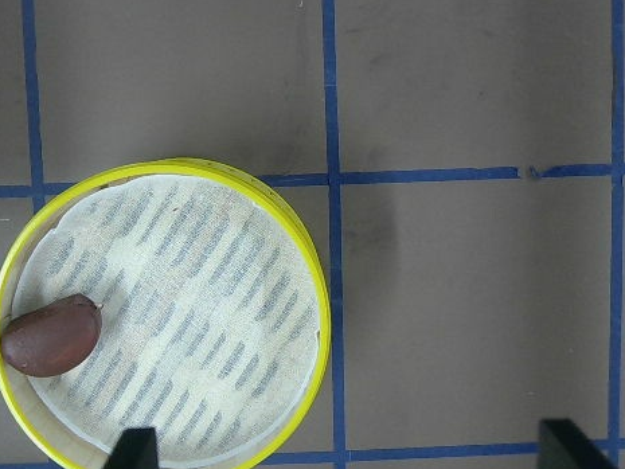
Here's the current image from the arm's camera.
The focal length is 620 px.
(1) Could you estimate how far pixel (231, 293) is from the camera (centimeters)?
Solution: I'd say 43.6 cm.
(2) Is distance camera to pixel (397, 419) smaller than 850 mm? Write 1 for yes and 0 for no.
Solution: 1
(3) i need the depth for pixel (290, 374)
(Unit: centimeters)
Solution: Maybe 44.2 cm.
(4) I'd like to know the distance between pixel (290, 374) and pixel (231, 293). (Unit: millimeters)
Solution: It comes to 71 mm.
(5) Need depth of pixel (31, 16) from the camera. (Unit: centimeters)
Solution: I'd estimate 49.0 cm.
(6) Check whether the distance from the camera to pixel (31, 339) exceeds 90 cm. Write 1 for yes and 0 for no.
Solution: 0
